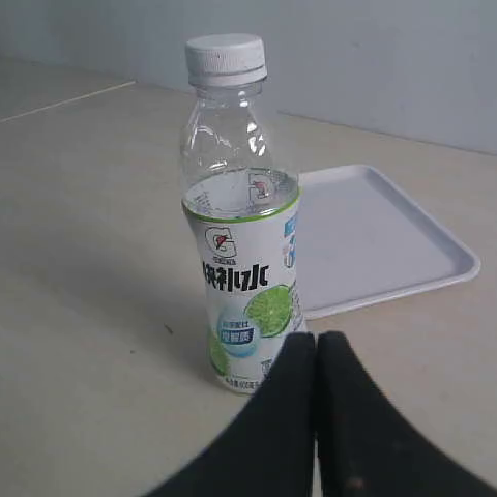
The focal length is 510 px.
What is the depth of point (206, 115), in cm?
25.5
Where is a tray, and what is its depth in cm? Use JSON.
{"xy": [381, 238], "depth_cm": 48.4}
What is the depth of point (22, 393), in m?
0.342
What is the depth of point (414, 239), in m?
0.481
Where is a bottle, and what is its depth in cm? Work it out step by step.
Position in the image: (241, 250)
Opposite edges: (185, 215), (297, 211)
Size in the image = sqrt((297 - 185)**2 + (215 - 211)**2) = 112 px
Real size ~ 6.1 cm
Distance = focal length * real size / size in the image = 510 * 6.1 / 112 = 27.8 cm
